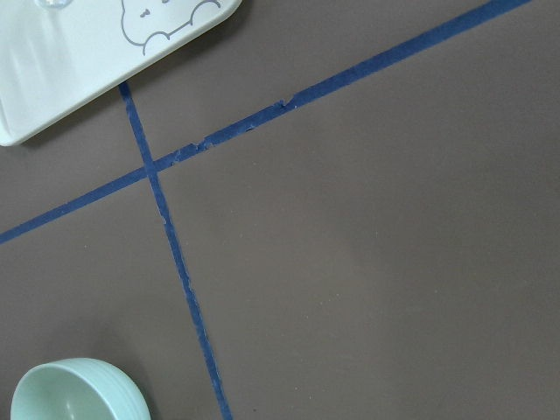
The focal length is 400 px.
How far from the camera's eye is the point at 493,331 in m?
0.251

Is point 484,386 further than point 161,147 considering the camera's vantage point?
No

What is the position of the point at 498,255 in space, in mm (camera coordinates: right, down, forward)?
(132, 28, 246)

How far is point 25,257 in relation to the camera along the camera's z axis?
0.412 meters

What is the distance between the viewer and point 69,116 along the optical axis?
0.372 m

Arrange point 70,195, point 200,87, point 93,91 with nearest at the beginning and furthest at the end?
point 200,87, point 93,91, point 70,195

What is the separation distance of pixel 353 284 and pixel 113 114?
0.248 meters

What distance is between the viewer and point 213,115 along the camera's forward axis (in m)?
0.313

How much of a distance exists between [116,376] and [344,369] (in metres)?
0.189

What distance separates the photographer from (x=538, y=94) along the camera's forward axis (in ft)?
0.758

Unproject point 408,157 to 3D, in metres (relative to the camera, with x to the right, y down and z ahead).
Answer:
(0.082, -0.033, 0.261)

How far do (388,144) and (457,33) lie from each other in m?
0.077

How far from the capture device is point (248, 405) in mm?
323

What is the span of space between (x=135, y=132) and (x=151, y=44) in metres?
0.073

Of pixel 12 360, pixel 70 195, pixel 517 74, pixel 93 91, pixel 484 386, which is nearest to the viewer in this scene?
pixel 517 74

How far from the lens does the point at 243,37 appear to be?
0.298 m

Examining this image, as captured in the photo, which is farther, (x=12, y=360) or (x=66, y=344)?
(x=12, y=360)

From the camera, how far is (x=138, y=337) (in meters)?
0.362

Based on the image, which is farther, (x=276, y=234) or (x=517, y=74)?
(x=276, y=234)

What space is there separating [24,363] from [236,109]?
14.17 inches

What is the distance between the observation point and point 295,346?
303 mm

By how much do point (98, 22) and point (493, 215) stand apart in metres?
0.345

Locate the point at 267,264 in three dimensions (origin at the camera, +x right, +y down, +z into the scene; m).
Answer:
(-0.010, 0.042, 0.307)
